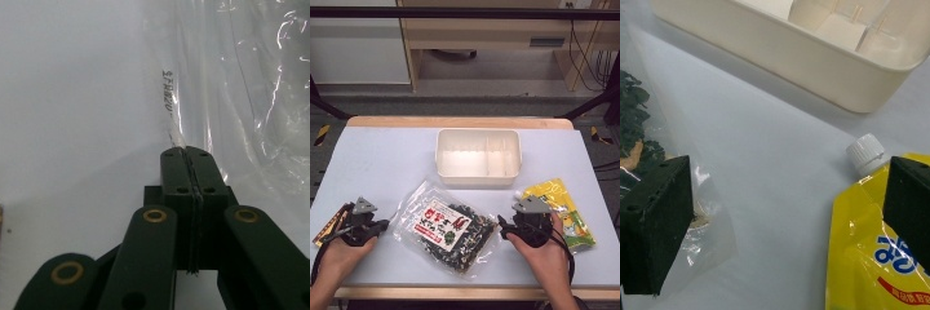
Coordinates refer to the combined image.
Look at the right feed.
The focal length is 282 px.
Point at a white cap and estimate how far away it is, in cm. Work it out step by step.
Location: (865, 154)
Opposite edges: (856, 139), (875, 168)
Size in the image = sqrt((875 - 856)^2 + (168 - 139)^2) = 35 px
True size ≈ 2.0 cm
Distance from the camera = focal length * true size / size in the image = 282 * 2.0 / 35 = 16.1 cm
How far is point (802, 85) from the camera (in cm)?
20.7
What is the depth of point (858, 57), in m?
0.164
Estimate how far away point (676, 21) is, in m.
0.225
